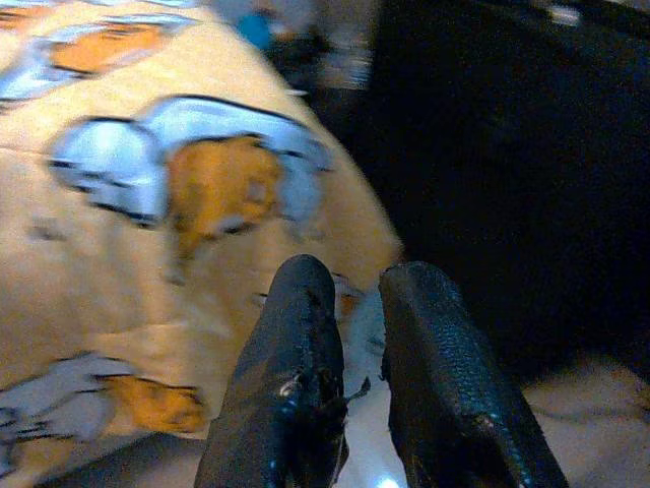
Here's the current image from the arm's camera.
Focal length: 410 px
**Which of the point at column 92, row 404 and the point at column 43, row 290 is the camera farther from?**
the point at column 92, row 404

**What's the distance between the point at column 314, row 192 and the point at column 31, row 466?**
52.0 cm

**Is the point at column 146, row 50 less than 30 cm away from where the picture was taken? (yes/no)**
no

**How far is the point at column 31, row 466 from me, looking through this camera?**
55.3 cm

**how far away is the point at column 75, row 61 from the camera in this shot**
44.5 cm

